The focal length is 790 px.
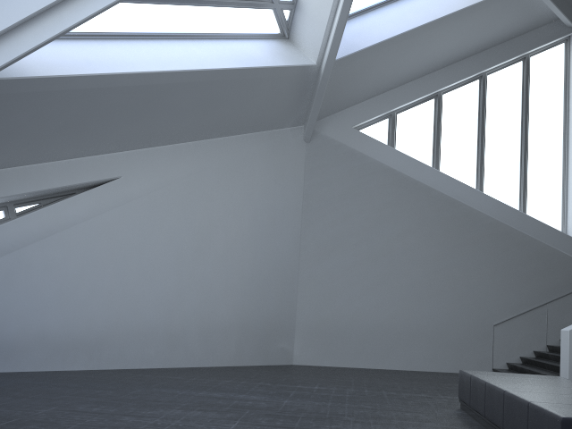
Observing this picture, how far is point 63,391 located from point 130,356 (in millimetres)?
4439

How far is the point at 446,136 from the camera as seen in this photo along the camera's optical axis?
2160 cm

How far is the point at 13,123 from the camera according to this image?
12830mm

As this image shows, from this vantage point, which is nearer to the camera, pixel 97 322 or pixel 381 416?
pixel 381 416

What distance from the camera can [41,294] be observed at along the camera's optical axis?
1362 cm

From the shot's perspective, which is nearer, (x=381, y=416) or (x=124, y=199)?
(x=381, y=416)

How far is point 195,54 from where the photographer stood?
1570 cm

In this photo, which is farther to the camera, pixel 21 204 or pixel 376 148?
pixel 376 148

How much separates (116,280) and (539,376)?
7787 mm

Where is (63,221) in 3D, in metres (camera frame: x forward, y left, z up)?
(14.05, 3.96, -0.12)

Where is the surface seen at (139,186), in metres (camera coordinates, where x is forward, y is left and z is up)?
(15.58, 2.88, 0.55)

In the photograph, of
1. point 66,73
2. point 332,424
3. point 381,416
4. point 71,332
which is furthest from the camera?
point 71,332

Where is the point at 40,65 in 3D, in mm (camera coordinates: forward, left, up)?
(12720, 3946, 2394)

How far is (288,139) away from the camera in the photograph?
19.5 meters

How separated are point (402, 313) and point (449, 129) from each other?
17.3ft

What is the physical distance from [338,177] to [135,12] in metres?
7.53

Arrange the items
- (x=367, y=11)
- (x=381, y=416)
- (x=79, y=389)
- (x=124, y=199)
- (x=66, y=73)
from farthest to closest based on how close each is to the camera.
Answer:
(x=367, y=11)
(x=124, y=199)
(x=66, y=73)
(x=79, y=389)
(x=381, y=416)

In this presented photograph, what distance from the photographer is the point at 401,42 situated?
19.3 metres

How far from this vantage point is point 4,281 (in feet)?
42.7

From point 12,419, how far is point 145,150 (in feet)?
27.9

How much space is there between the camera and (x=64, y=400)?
986 centimetres

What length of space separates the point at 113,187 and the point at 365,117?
7.90 metres

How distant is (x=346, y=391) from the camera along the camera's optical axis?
44.3 ft
